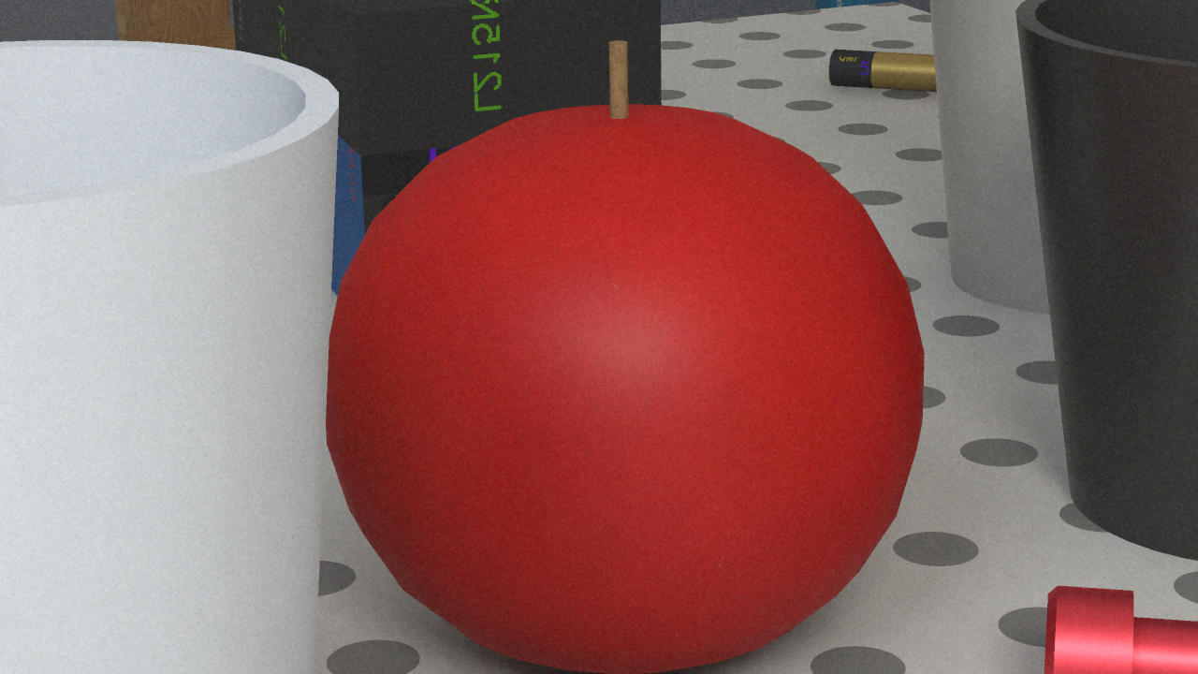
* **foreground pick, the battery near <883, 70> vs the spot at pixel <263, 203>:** spot at pixel <263, 203>
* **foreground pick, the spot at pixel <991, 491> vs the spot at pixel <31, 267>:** spot at pixel <31, 267>
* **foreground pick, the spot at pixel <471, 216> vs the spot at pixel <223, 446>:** spot at pixel <223, 446>
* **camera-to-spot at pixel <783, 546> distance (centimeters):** 30.1
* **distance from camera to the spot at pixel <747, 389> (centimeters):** 29.2
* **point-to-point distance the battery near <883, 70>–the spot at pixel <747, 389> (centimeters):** 39.3
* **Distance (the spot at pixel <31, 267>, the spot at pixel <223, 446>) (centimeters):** 2.5
